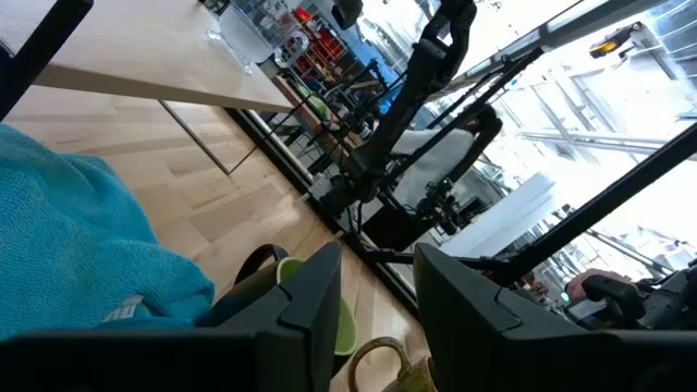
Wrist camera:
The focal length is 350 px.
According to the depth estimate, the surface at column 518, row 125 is 429.3 cm from the camera.
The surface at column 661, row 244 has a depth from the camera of 365.8 cm.
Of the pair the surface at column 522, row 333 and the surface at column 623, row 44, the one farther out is the surface at column 623, row 44.
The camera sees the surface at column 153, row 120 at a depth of 47.1 cm.
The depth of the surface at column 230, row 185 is 52.8 cm.
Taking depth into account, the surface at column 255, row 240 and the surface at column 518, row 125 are 449.6 cm apart.
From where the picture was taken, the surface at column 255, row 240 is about 48.0 cm away.
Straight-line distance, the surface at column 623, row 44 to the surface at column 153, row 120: 367.6 cm.
